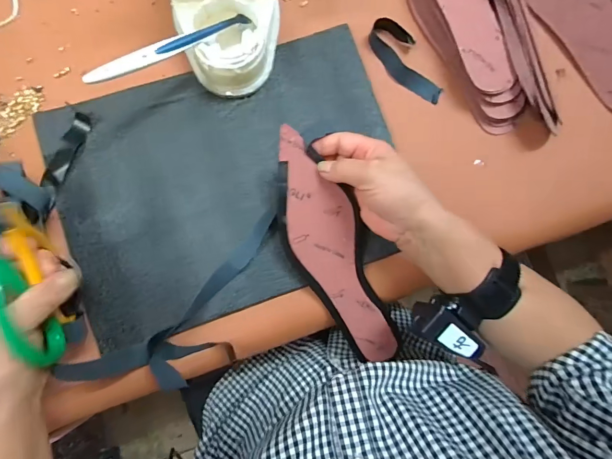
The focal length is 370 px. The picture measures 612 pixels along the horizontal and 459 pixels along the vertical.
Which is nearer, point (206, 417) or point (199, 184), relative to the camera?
point (199, 184)

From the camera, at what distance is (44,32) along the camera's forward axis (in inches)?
15.28

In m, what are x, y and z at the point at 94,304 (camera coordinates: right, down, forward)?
(-0.199, 0.071, 0.350)

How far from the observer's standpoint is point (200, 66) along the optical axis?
36.4 cm

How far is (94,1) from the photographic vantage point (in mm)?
399

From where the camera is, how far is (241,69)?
351 millimetres

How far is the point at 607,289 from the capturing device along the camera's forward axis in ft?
3.299

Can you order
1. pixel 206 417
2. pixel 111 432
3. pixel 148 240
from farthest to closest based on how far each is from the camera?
pixel 111 432 > pixel 206 417 > pixel 148 240

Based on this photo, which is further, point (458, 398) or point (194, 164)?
point (194, 164)

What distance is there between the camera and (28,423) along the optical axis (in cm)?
26.2

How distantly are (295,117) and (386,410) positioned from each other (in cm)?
28.6

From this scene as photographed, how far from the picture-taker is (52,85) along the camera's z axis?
1.251 feet

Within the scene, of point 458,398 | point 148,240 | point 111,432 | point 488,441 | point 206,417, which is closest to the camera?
point 488,441

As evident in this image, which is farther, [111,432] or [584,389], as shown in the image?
[111,432]

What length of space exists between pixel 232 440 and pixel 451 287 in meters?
0.301

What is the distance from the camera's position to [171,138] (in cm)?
37.9

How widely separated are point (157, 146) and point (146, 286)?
0.140 metres

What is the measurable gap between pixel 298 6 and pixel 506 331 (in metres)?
0.399

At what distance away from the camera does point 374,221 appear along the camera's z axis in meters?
0.331

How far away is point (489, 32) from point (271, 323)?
1.271ft

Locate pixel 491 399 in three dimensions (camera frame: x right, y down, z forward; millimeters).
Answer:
(144, 132, 287)

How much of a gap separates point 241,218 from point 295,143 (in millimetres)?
95

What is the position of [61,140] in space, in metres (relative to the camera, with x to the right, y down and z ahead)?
(-0.239, -0.087, 0.362)
